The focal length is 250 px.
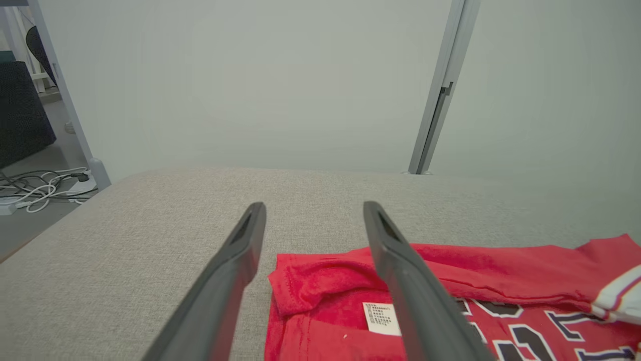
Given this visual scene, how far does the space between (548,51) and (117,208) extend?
0.991 meters

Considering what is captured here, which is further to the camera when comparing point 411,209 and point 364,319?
point 411,209

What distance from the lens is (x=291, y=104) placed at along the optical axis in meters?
0.655

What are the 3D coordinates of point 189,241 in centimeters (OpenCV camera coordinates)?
(-14.4, 5.5, 26.1)

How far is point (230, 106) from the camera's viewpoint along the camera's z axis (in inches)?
25.69

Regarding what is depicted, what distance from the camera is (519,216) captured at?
13.20 inches

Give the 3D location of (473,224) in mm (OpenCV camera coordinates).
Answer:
(193, 44, 309)

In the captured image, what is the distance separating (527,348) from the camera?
178mm

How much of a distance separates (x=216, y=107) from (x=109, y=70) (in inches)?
11.02

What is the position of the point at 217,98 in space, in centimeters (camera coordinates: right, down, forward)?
(-27.9, -24.5, 64.1)

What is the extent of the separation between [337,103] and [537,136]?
0.615m

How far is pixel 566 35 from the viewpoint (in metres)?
0.586

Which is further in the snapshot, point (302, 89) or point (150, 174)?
point (302, 89)

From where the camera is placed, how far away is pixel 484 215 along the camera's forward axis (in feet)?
1.085

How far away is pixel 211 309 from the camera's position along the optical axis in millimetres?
62

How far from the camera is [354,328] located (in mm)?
182

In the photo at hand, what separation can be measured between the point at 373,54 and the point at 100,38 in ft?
2.201

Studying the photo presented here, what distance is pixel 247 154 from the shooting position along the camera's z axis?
720 mm

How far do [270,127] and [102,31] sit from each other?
0.457m

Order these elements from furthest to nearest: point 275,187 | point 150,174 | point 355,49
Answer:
point 355,49 → point 150,174 → point 275,187

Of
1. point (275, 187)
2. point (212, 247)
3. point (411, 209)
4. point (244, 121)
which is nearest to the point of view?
point (212, 247)

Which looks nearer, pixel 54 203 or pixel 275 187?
pixel 275 187

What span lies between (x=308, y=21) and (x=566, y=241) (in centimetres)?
63.2
